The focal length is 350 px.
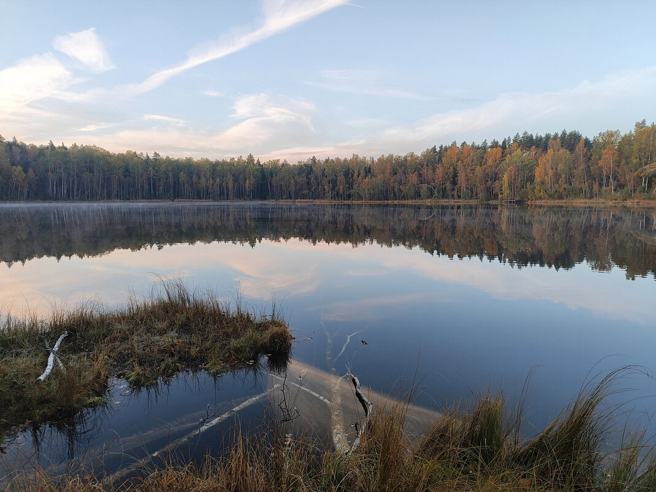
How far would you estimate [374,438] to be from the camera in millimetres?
3027

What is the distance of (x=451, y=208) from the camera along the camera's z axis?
6531cm

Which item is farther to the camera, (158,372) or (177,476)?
(158,372)

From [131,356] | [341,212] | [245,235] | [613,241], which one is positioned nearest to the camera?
[131,356]

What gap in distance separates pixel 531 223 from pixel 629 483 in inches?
1306

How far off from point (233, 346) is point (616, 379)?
6.42m

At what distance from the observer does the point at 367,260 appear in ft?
52.4

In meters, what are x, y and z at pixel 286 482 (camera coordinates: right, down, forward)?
(-0.33, 1.86, 2.74)

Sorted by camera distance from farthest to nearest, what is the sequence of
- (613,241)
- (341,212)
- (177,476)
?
(341,212) > (613,241) > (177,476)

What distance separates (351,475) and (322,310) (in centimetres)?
632

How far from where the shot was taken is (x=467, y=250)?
18422 mm

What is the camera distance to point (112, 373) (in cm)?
549

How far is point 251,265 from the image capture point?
14.8m

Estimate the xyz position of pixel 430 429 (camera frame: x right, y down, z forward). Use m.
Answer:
(1.14, 2.04, 3.87)

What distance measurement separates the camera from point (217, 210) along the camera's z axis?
61688mm

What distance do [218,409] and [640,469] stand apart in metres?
4.68

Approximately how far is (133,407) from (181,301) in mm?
3282

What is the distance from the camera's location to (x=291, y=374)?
5691mm

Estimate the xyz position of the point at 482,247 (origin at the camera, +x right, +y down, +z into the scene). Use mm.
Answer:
(8484, 101, 19125)

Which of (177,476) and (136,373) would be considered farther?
(136,373)

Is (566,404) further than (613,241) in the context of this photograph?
No

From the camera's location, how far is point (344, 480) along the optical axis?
2766 mm

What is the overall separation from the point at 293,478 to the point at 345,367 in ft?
10.5
